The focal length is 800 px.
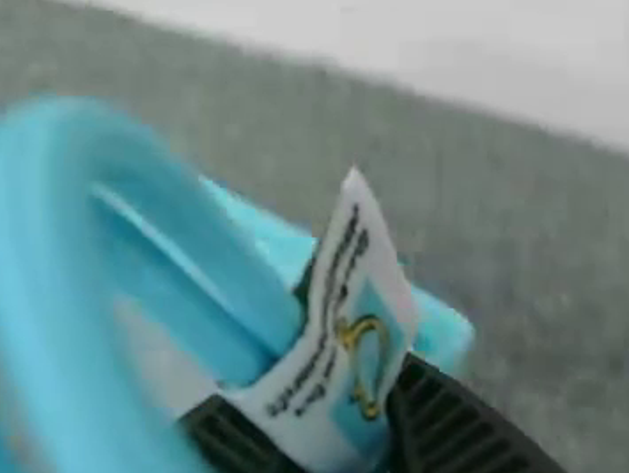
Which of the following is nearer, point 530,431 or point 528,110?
point 530,431

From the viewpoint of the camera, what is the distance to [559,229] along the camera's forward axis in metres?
0.403

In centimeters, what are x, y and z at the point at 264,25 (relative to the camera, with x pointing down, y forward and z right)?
(-12.1, 46.1, -2.8)

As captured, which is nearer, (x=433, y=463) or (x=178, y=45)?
(x=433, y=463)

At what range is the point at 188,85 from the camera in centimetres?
46.1

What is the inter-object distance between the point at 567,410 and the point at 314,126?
0.658 ft

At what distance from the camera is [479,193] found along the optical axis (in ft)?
1.364

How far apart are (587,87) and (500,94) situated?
0.159 feet

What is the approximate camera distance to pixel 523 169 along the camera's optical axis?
421 mm

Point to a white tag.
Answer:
[346,317]

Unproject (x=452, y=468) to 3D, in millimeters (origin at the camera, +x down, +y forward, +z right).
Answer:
(29, 99, 17)

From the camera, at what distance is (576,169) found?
0.419 meters

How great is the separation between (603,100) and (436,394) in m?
0.338

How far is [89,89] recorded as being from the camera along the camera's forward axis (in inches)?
18.26

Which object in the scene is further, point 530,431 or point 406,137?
point 406,137

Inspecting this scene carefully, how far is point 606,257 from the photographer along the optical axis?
0.393m

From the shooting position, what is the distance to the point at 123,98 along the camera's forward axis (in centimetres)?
46.0
